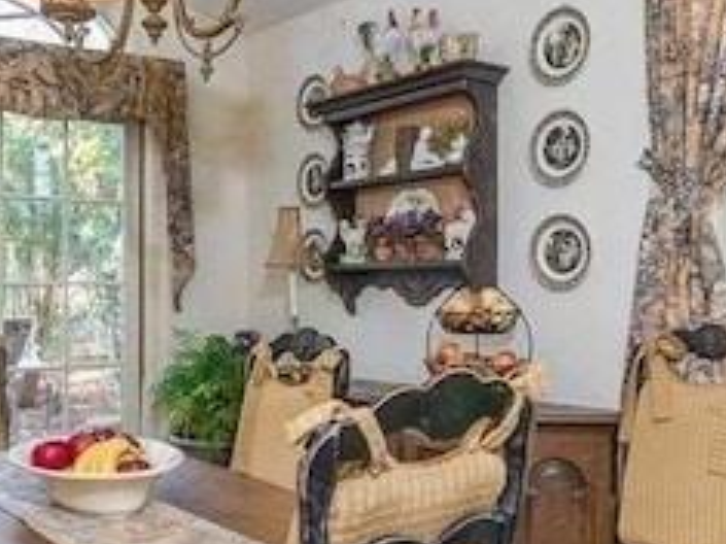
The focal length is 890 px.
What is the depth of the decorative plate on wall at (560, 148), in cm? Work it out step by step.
Edge pixels: (560, 109), (560, 186)
Real size ≈ 25.3 cm
Size in the image = 186 - 109 = 77 px
Distance = focal length · real size / size in the image = 890 · 25.3 / 77 = 292.4 cm
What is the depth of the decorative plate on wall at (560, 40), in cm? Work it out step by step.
Edge pixels: (560, 5), (560, 85)
Real size ≈ 26.3 cm
Size in the image = 85 - 5 = 80 px
Distance = focal length · real size / size in the image = 890 · 26.3 / 80 = 292.6 cm
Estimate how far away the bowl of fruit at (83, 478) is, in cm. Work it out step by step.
Edge pixels: (9, 460), (183, 460)
Real size ≈ 38.7 cm
Size in the image = 183 - 9 = 174 px
Distance = focal length · real size / size in the image = 890 · 38.7 / 174 = 197.9 cm
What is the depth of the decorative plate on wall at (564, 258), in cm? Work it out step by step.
Edge pixels: (559, 214), (559, 293)
Real size ≈ 25.8 cm
Size in the image = 293 - 214 = 79 px
Distance = focal length · real size / size in the image = 890 · 25.8 / 79 = 290.7 cm
